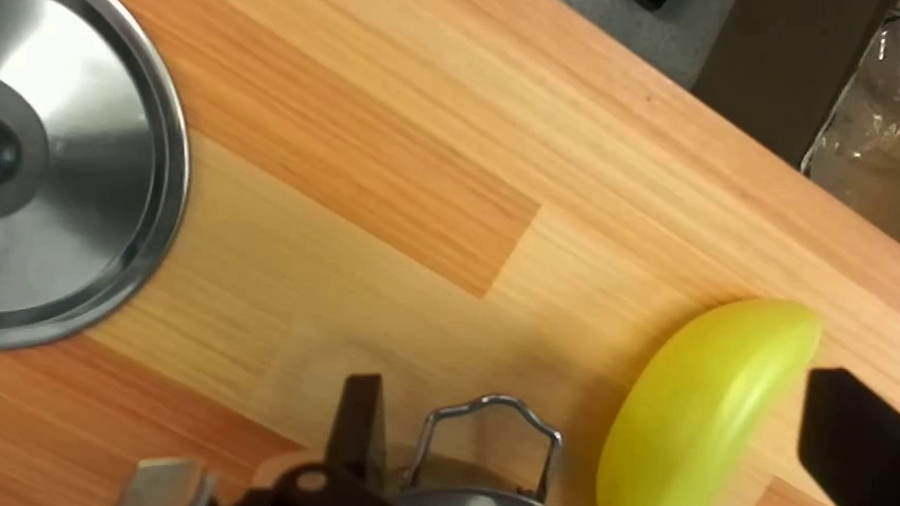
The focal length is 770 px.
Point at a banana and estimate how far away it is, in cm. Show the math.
Location: (696, 429)
Edge pixels: (635, 384), (743, 456)
Size in the image = sqrt((743 - 635)**2 + (456 - 384)**2) = 130 px
Real size ~ 3.4 cm
Distance from the camera = focal length * real size / size in the image = 770 * 3.4 / 130 = 20.1 cm
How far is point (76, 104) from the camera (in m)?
0.187
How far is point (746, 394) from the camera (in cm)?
20.5
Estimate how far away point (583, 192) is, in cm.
21.1
